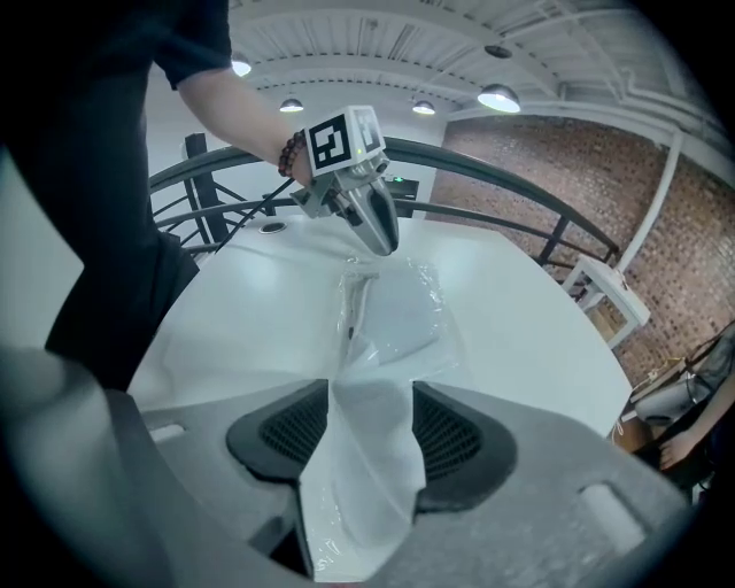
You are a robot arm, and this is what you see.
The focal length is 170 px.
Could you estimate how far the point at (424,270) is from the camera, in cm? 28.4
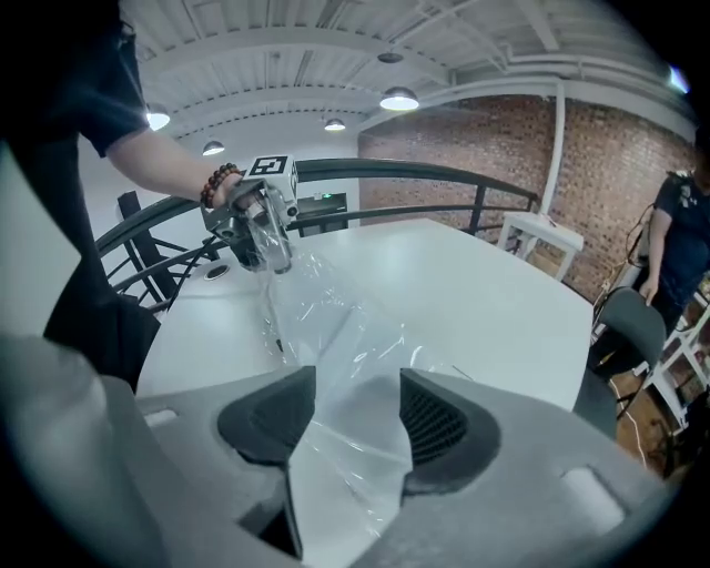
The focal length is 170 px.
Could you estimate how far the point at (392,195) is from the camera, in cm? 411.1
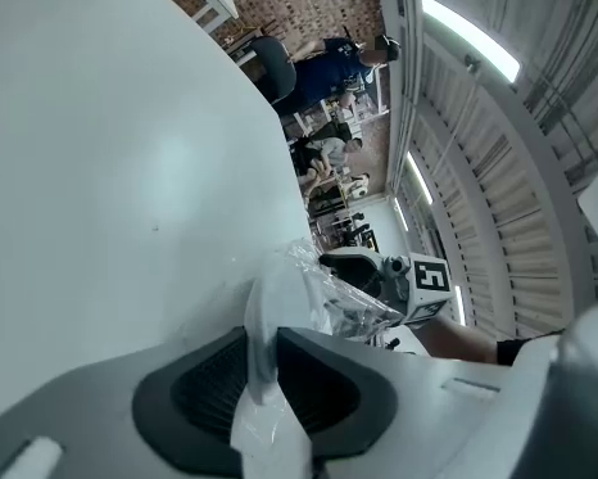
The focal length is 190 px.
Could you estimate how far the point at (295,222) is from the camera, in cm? 39.3
